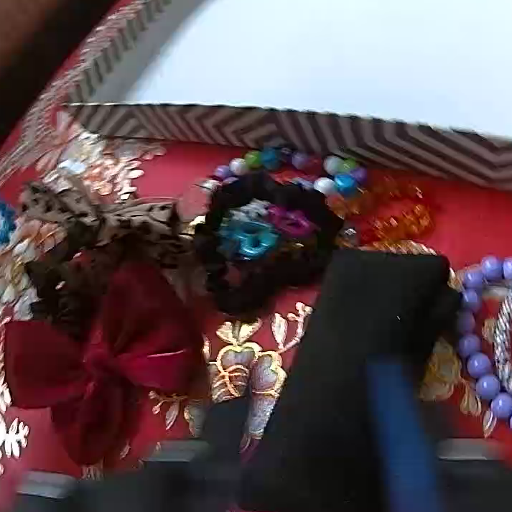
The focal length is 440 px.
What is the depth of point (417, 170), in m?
0.20
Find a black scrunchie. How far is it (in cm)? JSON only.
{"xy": [259, 281], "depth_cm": 19.3}
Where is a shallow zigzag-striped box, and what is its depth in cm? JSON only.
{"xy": [439, 50], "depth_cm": 24.1}
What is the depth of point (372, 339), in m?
0.14
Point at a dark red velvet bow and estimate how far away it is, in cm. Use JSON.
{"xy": [143, 339], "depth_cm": 18.9}
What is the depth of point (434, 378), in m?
0.16
